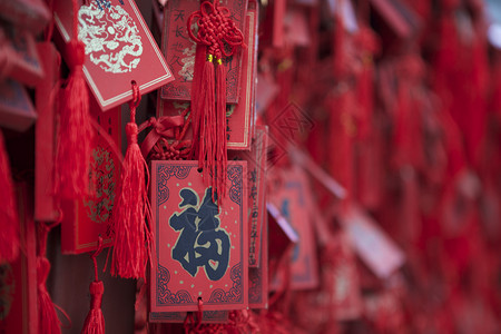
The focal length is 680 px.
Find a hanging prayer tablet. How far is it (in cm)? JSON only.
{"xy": [100, 189], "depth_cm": 45.1}
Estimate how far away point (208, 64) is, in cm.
45.6
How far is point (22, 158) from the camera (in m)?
0.42
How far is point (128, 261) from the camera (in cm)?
42.4
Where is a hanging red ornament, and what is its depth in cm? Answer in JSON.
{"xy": [131, 208], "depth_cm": 43.2}
